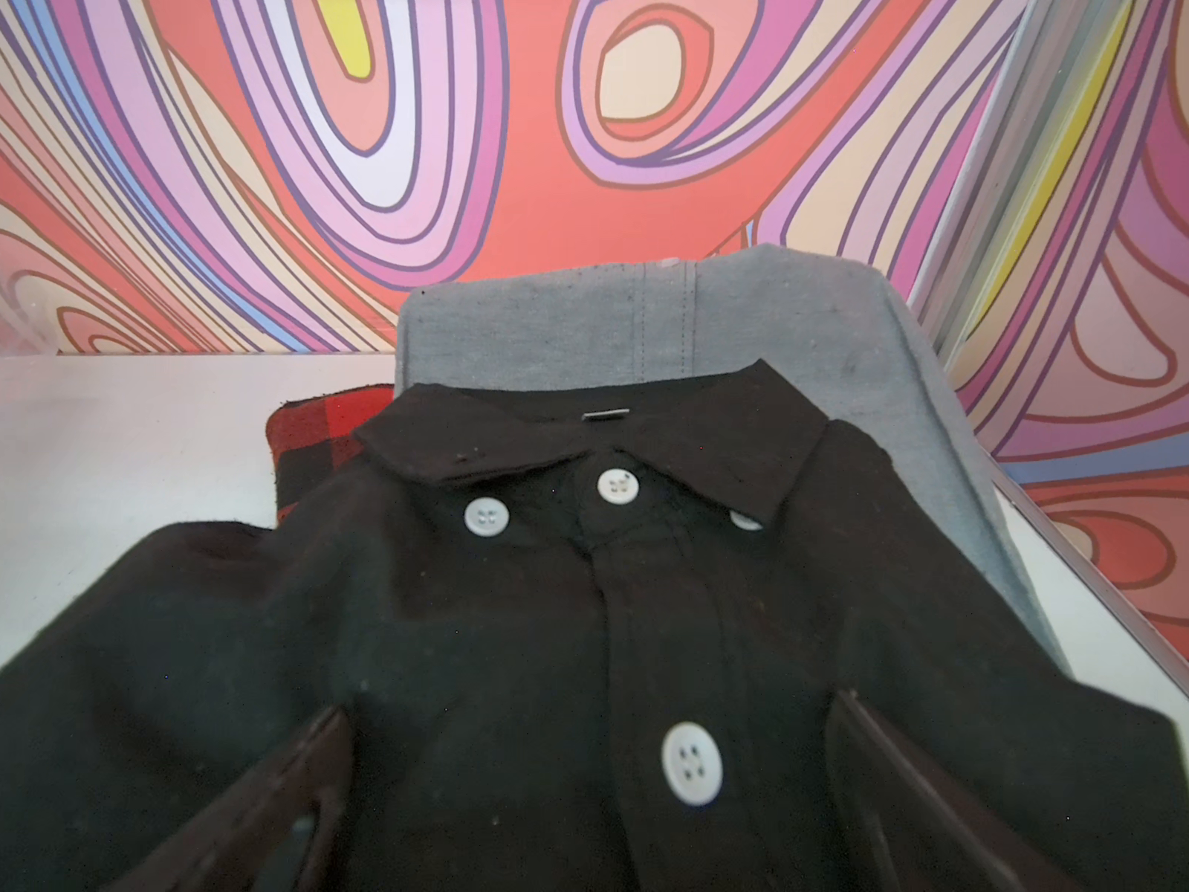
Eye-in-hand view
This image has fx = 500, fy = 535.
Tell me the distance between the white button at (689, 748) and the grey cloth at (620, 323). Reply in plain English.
Straight line: 18.1 centimetres.
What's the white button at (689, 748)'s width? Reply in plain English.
Around 1.1 centimetres, I'd say.
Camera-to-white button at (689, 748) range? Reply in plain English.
The depth is 9.5 centimetres.
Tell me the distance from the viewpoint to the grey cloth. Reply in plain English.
Looks like 23.9 centimetres.
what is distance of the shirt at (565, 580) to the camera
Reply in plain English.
Looks like 12.5 centimetres.
